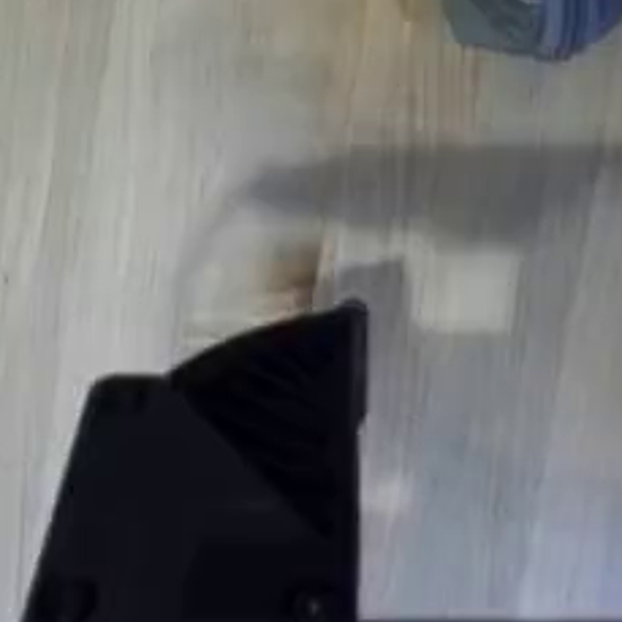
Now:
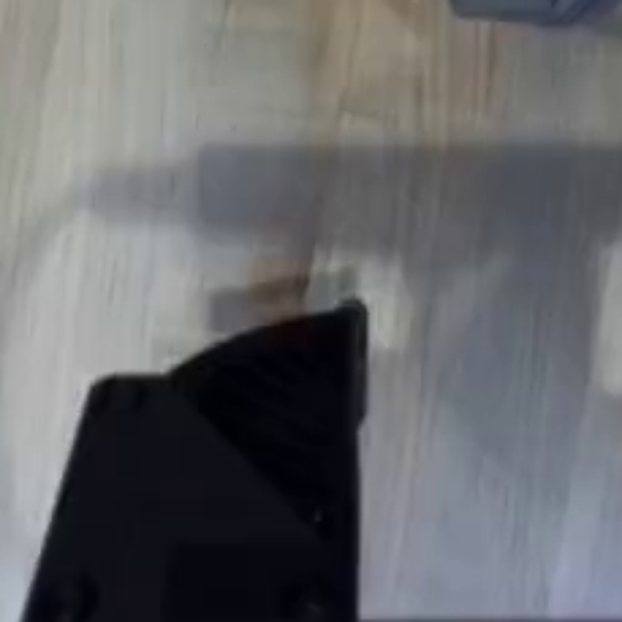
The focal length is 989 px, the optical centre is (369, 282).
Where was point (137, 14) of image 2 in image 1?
[172, 45]
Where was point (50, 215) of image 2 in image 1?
[101, 217]
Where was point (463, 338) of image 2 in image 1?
[451, 322]
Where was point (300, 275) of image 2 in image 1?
[308, 274]
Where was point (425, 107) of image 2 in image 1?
[417, 120]
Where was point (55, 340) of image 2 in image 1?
[106, 323]
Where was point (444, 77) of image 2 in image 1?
[434, 93]
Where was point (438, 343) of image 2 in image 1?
[430, 327]
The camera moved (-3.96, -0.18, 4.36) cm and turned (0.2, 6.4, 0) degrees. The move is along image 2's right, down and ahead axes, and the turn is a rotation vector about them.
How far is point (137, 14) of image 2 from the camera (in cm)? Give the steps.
In image 1: (172, 45)
Lens distortion: small
Corrected for the turn = (172, 45) rotated by (-0.2, -6.4, 0) degrees = (54, 42)
Parallax in x = 54 - 137 = -83 px
Pixels from centre = 54 - 369 = -315 px
Depth = (focal length * move right - pixels from centre * move ahead) / parallax = (989 * (-3.96) - (-315) * 4.36) / (-83) = (-3916.44 - (-1373.4)) / (-83) = -2543.04 / (-83) = 30.6 cm
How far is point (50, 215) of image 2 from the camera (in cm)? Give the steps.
In image 1: (101, 217)
Lens distortion: small
Corrected for the turn = (101, 217) rotated by (-0.2, -6.4, 0) degrees = (-22, 218)
Parallax in x = -22 - 50 = -72 px
Pixels from centre = -22 - 369 = -391 px
Depth = (focal length * move right - pixels from centre * move ahead) / parallax = (989 * (-3.96) - (-391) * 4.36) / (-72) = (-3916.44 - (-1704.76)) / (-72) = -2211.68 / (-72) = 30.7 cm
